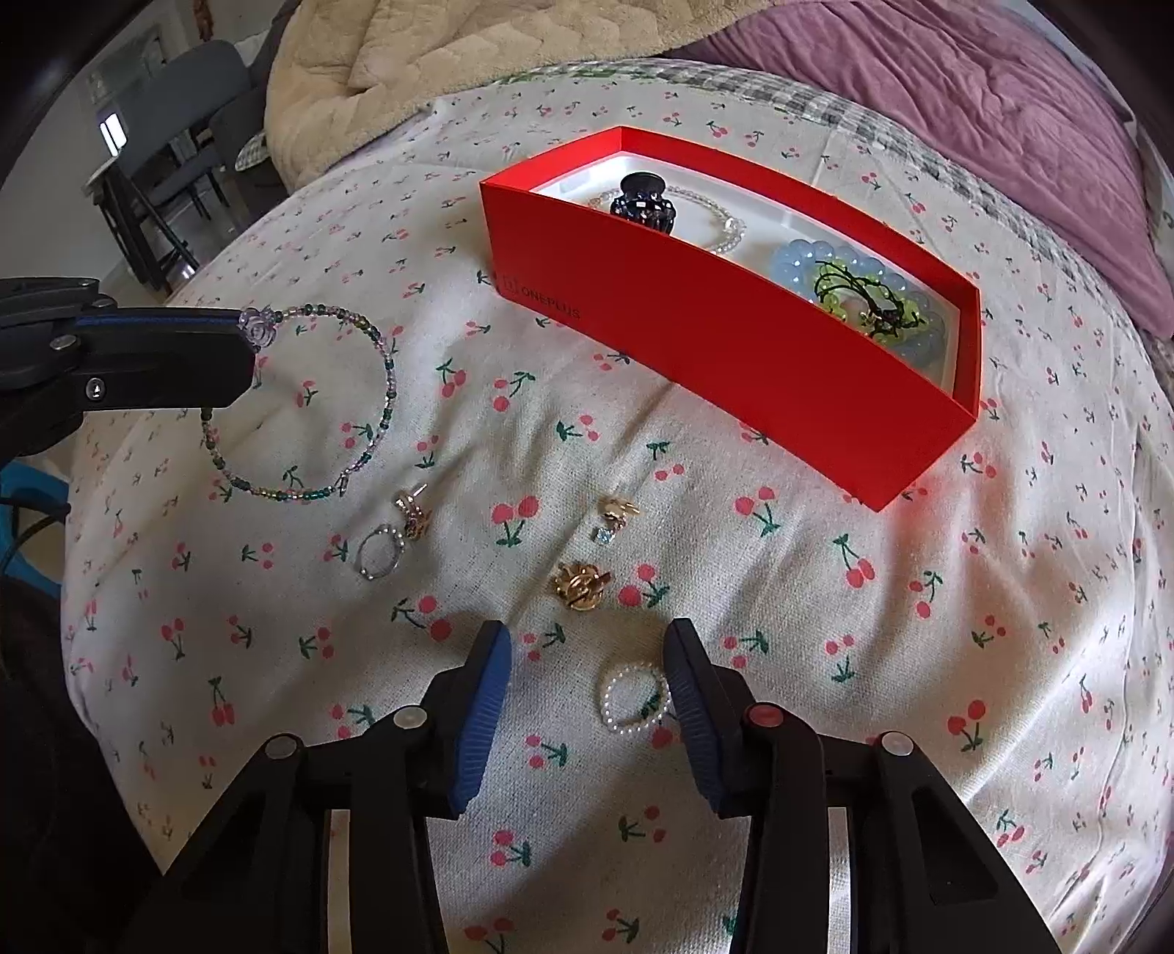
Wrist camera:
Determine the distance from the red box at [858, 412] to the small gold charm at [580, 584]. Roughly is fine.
Looks like 95 mm.

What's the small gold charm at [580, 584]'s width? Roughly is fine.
Around 14 mm, I'd say.

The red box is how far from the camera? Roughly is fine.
Approximately 110 mm.

